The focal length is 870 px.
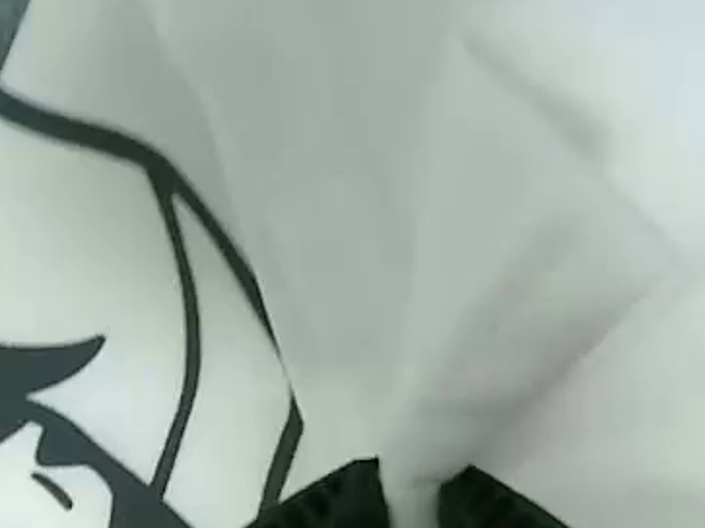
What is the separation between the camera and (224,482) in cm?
15.8

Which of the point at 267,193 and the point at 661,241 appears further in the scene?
the point at 267,193

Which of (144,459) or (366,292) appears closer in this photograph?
(366,292)

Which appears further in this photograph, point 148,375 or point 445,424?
point 148,375

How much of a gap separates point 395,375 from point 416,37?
0.05 meters

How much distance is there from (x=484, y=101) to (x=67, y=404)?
91mm

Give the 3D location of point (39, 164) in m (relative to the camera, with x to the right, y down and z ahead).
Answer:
(-0.052, -0.017, 0.156)

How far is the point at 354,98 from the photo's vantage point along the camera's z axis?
5.45 inches

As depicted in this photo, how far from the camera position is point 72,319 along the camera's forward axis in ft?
0.52

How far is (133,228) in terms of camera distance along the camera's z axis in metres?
0.15

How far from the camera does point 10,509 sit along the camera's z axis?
166 mm

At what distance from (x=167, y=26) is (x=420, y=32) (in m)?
0.04

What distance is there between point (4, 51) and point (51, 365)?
0.05m

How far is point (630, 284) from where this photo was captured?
0.424 ft

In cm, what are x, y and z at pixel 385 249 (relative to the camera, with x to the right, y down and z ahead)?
(0.5, -0.2, 13.7)

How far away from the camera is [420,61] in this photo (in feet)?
0.44

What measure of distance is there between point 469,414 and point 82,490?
0.247ft

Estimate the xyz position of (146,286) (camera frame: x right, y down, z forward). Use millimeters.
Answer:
(-35, 4, 155)

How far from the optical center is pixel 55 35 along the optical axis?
152mm

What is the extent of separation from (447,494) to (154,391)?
0.06 metres

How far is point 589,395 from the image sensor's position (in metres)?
0.13
